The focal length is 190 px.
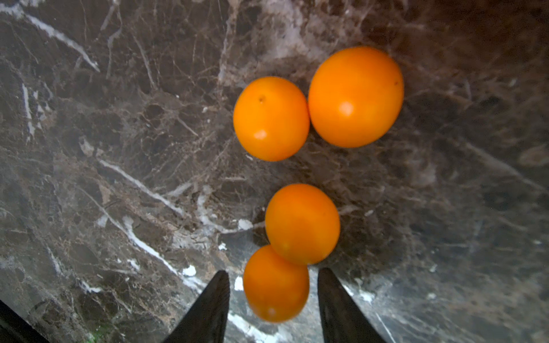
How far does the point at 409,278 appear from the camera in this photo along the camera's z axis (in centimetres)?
9.4

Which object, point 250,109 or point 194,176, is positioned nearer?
point 250,109

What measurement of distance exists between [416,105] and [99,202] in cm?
21.9

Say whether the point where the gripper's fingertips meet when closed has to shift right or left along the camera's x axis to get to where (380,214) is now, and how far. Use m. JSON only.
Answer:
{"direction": "right", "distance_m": 0.051}

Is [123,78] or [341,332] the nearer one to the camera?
[341,332]

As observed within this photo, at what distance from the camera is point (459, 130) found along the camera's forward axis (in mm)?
79

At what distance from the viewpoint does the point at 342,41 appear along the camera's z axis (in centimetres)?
8.7

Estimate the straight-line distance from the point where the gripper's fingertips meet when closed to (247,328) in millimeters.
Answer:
62

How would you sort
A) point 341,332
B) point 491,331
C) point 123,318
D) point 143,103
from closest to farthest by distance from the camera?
1. point 341,332
2. point 491,331
3. point 143,103
4. point 123,318

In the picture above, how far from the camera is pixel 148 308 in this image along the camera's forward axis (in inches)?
6.18

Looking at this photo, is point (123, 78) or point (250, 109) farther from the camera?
point (123, 78)

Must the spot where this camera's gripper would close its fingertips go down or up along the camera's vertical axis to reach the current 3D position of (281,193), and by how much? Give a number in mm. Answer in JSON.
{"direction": "up", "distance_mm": 41}

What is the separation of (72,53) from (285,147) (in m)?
0.17

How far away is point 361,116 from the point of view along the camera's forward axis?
64 millimetres

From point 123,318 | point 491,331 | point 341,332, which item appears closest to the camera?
point 341,332

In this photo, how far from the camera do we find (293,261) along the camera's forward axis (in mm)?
81

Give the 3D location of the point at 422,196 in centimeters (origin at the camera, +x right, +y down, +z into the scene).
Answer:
(6.7, 1.1, 8.7)

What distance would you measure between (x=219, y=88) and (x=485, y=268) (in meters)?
0.15

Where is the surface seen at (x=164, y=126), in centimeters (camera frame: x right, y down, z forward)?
(-7.0, -2.6, 12.3)

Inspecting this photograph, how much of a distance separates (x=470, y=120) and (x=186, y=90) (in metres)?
0.14

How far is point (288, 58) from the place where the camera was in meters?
0.10

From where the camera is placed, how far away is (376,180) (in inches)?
3.61

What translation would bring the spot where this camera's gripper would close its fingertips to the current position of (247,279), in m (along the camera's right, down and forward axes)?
(-0.013, -0.003, -0.004)

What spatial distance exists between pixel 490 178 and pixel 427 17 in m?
0.07

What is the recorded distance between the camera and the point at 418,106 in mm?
82

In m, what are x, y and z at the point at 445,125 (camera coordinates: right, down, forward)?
(0.072, -0.018, 0.081)

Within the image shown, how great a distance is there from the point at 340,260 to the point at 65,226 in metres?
0.23
